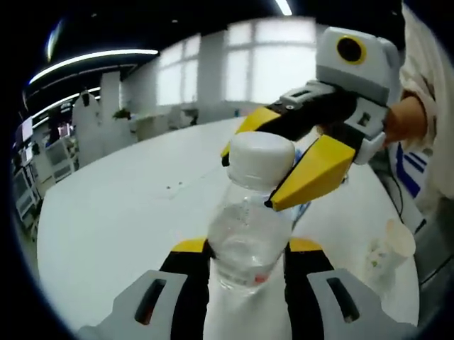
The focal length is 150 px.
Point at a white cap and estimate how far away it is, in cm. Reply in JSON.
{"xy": [261, 157], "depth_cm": 6.5}
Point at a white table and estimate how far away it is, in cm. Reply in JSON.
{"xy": [120, 212], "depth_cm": 24.1}
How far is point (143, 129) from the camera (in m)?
2.932
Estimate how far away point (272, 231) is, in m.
0.081
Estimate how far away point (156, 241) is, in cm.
20.2
